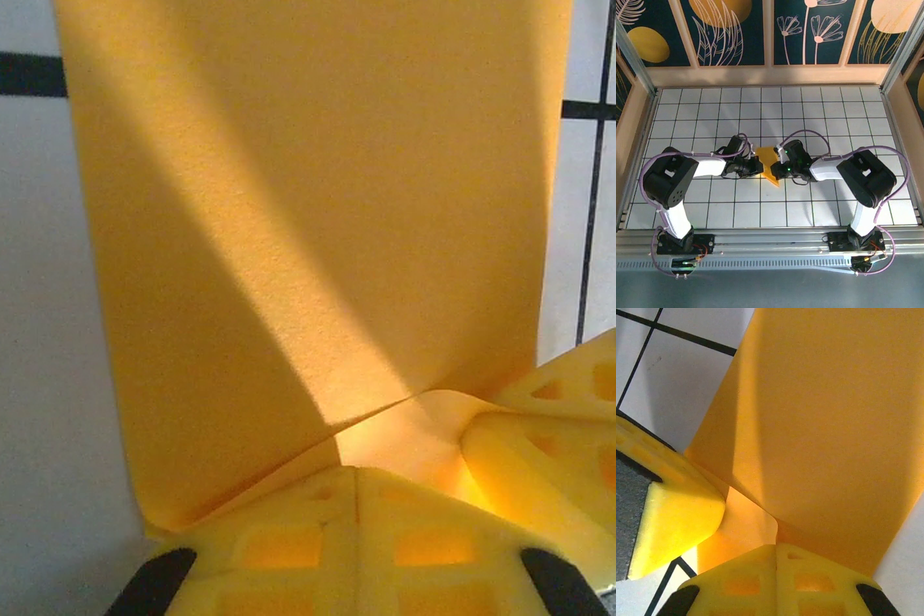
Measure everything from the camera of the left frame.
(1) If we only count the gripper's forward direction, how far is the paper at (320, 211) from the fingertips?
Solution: 0.007 m
